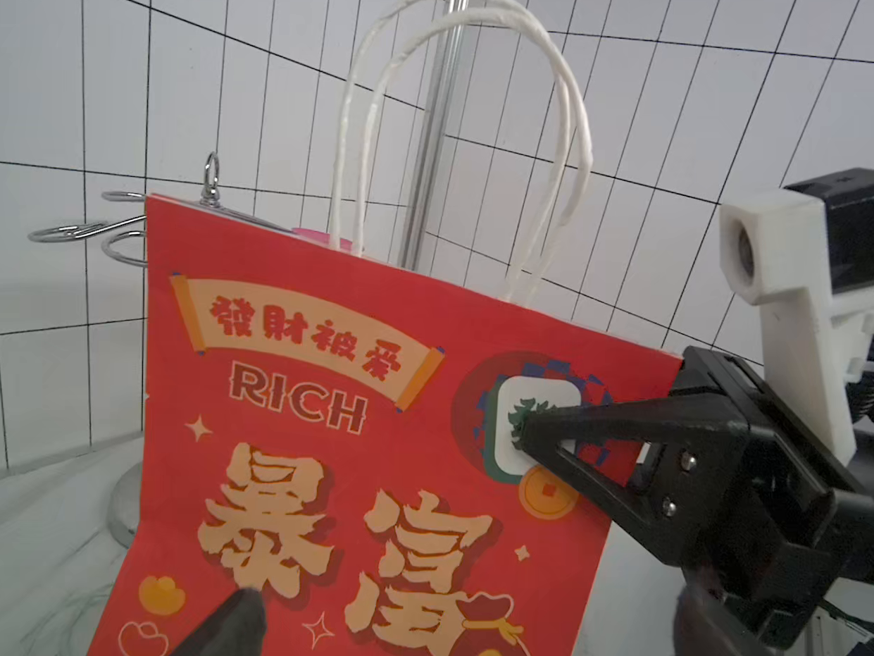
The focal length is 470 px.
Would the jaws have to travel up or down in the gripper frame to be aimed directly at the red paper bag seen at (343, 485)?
down
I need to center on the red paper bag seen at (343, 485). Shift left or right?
left
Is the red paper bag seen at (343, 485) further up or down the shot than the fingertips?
up
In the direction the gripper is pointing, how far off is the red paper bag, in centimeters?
10.1 cm
